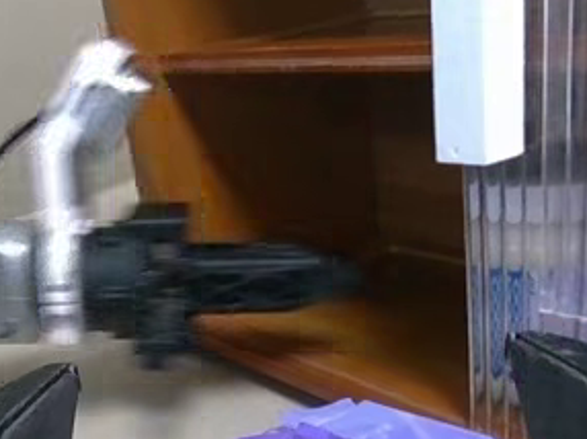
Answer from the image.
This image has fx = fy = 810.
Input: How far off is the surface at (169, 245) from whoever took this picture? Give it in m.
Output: I'd estimate 0.348 m.
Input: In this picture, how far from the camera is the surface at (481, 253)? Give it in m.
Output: The surface at (481, 253) sits about 0.280 m away.
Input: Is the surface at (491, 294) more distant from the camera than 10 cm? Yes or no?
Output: Yes.
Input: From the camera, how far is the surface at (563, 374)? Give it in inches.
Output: Roughly 3.8 in from the viewpoint.
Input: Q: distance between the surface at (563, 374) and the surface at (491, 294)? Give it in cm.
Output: Straight line: 18.9 cm.
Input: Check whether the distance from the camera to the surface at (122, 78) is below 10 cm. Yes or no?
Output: No.
